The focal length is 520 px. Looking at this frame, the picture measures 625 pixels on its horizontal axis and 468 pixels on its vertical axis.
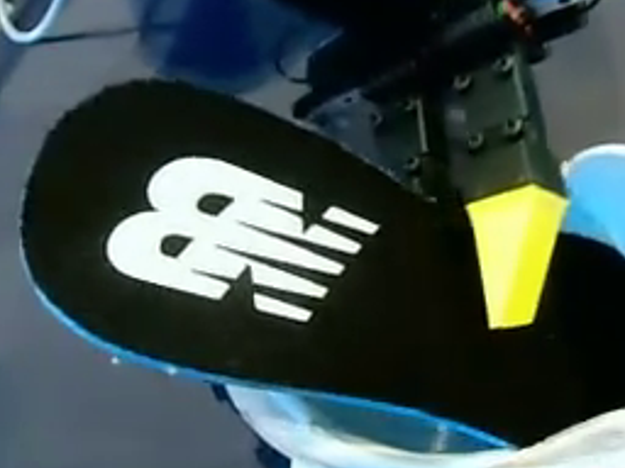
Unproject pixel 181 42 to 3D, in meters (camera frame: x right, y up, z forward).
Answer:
(-0.110, 0.151, 0.382)

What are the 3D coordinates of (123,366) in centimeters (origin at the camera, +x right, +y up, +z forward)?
(-10.8, -6.7, 26.5)

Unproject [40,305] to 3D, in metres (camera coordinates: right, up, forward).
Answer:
(-0.177, -0.036, 0.294)

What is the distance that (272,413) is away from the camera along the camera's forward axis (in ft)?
0.502

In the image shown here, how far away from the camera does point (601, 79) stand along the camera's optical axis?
0.310 metres

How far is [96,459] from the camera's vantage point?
245mm

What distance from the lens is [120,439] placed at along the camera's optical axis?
0.247m

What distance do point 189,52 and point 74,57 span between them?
4.89 inches

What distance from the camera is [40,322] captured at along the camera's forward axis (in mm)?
288

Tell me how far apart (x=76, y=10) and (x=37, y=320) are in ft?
1.051

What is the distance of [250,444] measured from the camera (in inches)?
9.26

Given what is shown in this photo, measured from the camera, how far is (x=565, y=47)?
12.87 inches

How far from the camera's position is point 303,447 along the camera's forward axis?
0.495 ft

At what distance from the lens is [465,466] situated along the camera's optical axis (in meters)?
0.135
